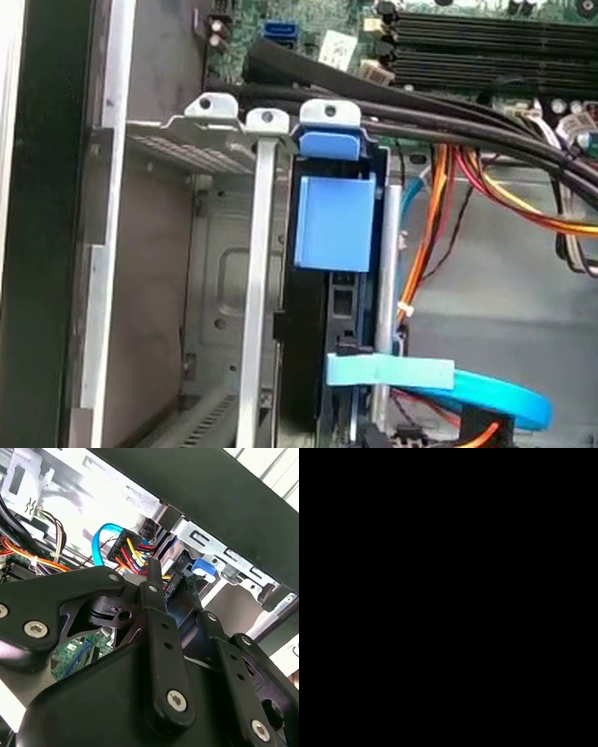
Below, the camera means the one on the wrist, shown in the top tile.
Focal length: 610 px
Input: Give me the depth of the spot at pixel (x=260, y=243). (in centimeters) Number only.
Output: 18.2
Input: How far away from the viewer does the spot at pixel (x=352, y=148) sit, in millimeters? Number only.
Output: 173
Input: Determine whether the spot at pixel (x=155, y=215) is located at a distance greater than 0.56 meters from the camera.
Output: Nope.
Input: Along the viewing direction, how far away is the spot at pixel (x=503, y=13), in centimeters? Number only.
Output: 30.9
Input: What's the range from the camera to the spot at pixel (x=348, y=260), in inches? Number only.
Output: 6.9
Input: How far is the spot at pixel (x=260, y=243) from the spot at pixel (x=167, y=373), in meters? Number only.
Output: 0.142
